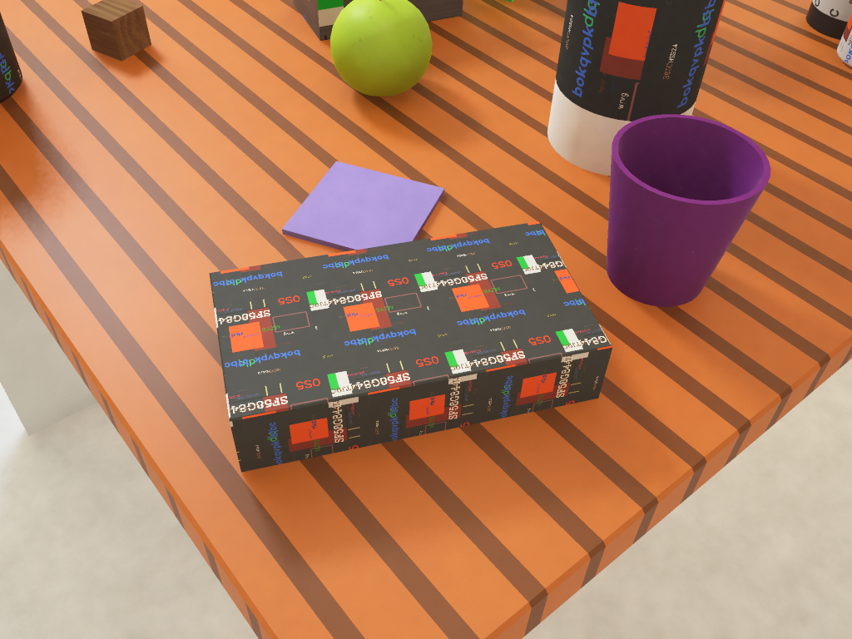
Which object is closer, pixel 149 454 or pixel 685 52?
pixel 149 454

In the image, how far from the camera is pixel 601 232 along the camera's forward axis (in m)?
0.478

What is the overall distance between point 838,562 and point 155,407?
1.304 meters

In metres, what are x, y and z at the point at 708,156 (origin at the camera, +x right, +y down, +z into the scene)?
(0.147, -0.085, 0.430)

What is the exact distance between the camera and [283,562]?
1.078 feet

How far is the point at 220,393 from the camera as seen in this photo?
0.388m

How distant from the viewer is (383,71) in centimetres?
53.8

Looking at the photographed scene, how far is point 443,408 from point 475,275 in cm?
6.9

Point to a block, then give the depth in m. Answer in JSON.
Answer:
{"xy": [116, 28], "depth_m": 0.584}

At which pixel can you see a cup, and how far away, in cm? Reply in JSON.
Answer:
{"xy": [668, 228], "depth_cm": 39.0}

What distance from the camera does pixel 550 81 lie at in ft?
1.955

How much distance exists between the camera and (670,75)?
468 mm

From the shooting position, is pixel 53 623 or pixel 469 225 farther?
pixel 53 623

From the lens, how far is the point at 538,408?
15.08 inches

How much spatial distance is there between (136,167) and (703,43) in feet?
1.126

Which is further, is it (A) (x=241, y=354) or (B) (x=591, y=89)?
(B) (x=591, y=89)

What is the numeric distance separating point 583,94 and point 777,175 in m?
0.139

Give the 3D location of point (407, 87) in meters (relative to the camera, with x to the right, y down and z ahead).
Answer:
(-0.013, -0.156, 0.559)

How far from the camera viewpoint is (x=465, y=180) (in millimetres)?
509
